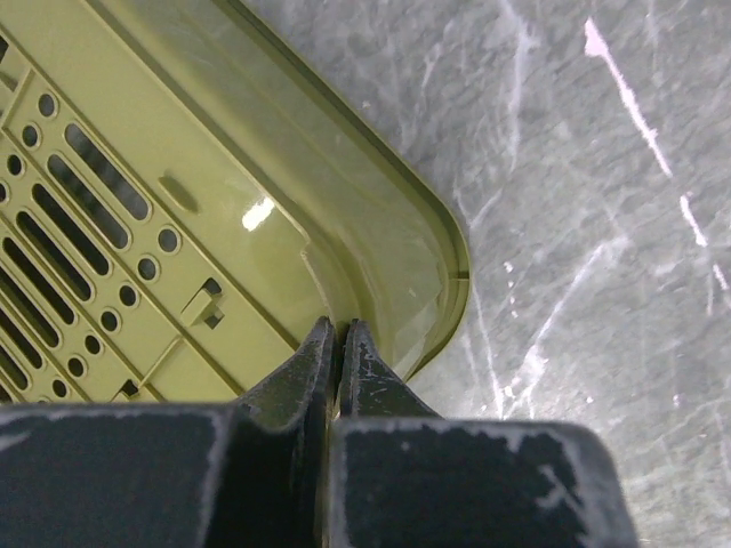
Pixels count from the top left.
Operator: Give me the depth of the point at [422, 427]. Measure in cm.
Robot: 4.0 centimeters.
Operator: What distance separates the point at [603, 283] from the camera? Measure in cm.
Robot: 26.8 centimeters.
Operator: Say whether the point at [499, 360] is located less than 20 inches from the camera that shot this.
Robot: Yes.
